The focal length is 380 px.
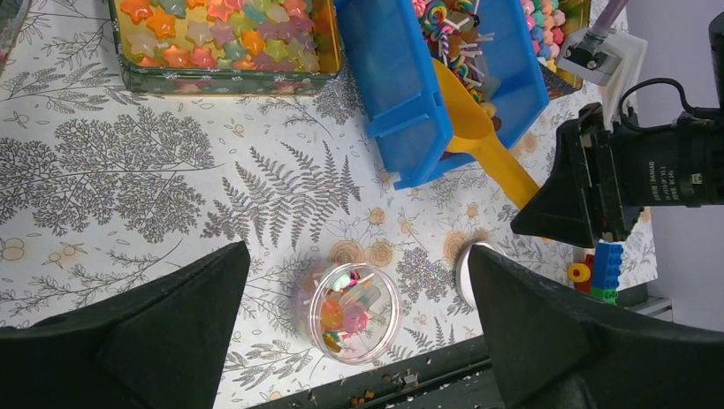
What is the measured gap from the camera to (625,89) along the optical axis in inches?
10.26

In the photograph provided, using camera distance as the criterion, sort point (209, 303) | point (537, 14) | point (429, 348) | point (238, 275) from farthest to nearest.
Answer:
point (537, 14) → point (429, 348) → point (238, 275) → point (209, 303)

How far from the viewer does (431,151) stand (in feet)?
1.07

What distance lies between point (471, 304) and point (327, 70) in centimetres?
30.7

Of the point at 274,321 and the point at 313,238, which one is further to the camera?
the point at 313,238

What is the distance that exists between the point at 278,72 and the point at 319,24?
87 mm

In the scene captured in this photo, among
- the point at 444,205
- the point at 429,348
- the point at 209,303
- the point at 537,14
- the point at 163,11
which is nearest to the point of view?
the point at 209,303

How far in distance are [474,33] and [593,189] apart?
205mm

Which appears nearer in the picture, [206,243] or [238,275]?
[238,275]

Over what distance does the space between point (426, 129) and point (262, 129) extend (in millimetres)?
148

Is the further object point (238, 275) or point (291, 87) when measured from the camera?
point (291, 87)

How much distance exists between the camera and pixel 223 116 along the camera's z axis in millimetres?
331

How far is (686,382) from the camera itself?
51 mm

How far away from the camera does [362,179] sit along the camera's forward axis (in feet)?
1.30

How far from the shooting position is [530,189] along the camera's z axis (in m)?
0.35

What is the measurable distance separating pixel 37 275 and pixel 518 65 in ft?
1.47

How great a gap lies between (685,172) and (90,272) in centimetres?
41.5

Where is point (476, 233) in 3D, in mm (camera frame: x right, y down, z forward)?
(142, 36, 472)

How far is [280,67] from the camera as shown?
34.9cm

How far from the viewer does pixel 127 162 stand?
0.957 ft

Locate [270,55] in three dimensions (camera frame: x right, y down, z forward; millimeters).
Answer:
(-83, -137, 346)

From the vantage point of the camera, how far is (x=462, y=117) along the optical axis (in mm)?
370

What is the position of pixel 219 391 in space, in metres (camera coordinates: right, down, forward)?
(-0.118, 0.155, 0.311)
